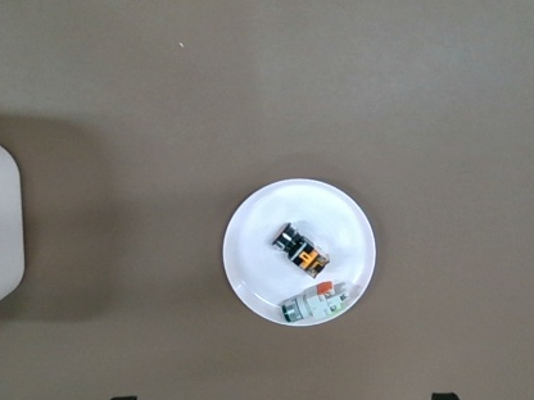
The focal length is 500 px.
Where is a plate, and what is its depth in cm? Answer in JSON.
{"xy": [265, 278], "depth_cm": 61.9}
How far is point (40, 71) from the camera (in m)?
0.572
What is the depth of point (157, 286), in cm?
62.5
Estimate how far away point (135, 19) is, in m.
0.563
